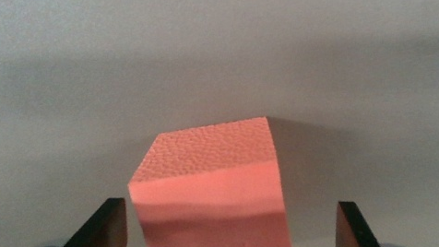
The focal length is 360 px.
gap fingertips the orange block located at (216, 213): 3 centimetres
